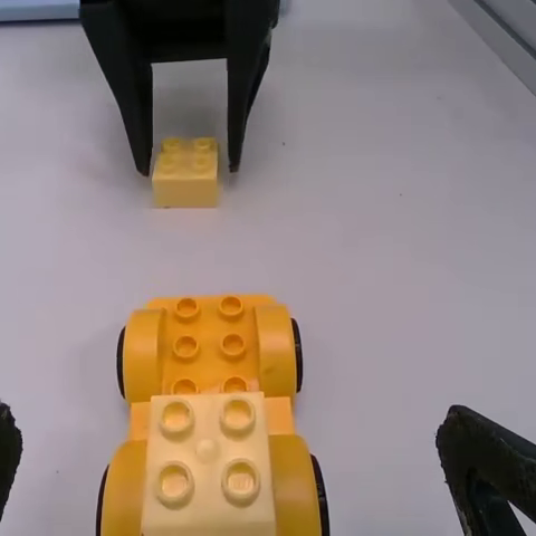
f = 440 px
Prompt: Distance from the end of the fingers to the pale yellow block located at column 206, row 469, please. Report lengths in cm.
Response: 2.1

